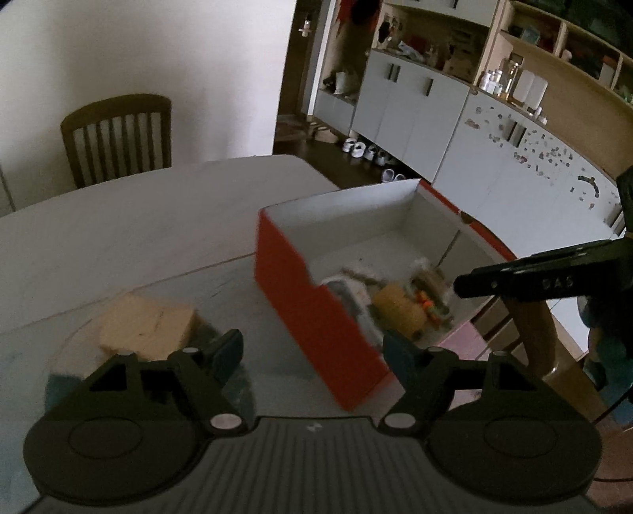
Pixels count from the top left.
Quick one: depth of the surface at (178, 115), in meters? About 1.012 meters.
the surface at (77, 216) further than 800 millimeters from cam No.
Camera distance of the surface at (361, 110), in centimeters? About 236.8 centimeters.
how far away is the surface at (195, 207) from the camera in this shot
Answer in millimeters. About 465 millimeters.
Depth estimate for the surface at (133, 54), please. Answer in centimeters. About 71.7 centimeters.
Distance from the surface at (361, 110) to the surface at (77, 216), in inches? About 97.6 inches.
